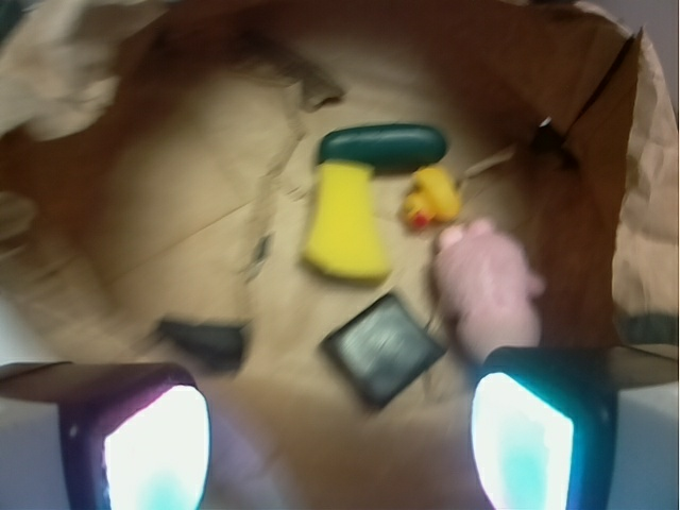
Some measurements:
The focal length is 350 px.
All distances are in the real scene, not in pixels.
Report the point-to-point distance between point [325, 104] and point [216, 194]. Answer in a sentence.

The actual distance between point [325, 104] and point [216, 194] is close to 85 millimetres.

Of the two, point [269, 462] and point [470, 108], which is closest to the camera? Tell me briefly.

Depth-wise, of point [269, 462] and point [470, 108], the nearer is point [269, 462].

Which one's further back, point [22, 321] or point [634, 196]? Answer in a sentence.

Of point [22, 321] and point [634, 196], the more distant from the viewpoint is point [22, 321].

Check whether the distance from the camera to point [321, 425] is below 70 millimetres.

nope

